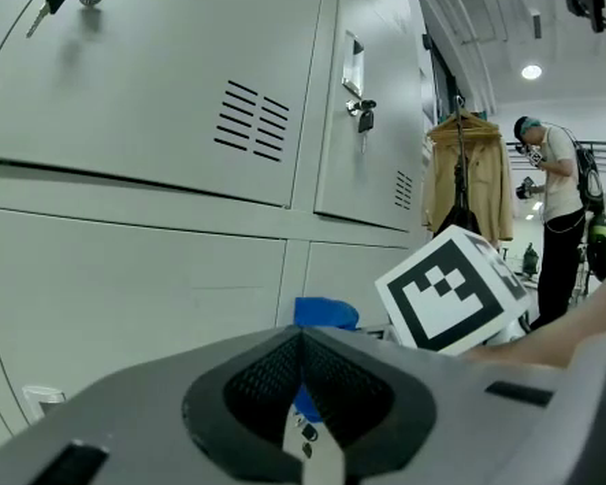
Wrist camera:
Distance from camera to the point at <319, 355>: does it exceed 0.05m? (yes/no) Yes
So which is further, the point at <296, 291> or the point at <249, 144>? The point at <296, 291>
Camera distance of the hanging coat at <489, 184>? 0.963m
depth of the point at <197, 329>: 0.160m
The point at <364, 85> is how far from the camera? 0.244m
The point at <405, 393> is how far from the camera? 0.053m
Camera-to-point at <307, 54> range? 0.182m
